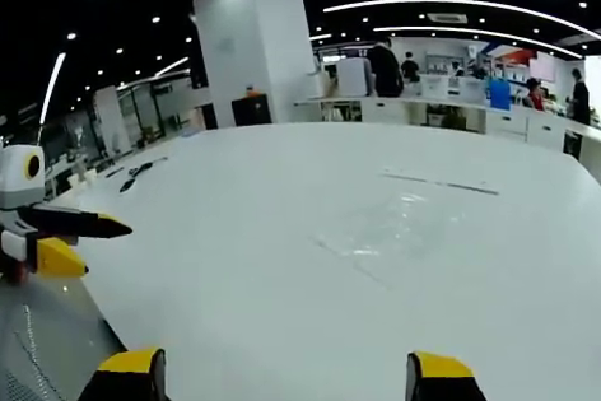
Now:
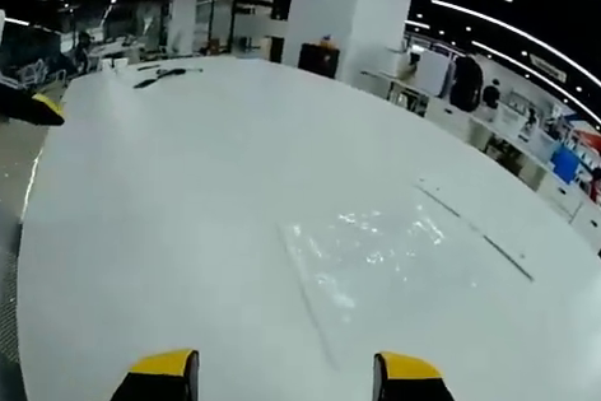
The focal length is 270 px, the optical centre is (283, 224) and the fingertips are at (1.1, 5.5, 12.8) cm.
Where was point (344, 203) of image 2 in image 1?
[335, 210]
